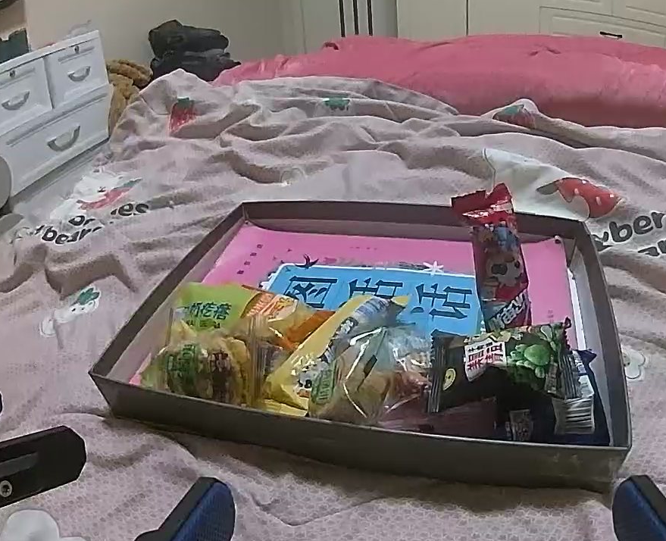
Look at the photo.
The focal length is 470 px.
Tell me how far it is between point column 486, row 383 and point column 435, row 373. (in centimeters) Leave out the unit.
3.0

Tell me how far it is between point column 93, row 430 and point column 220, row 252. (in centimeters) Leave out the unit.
18.8

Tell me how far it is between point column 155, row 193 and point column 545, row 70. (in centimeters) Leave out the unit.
63.0

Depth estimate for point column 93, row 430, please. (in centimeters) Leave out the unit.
25.6

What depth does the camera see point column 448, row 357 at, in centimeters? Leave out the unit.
21.5

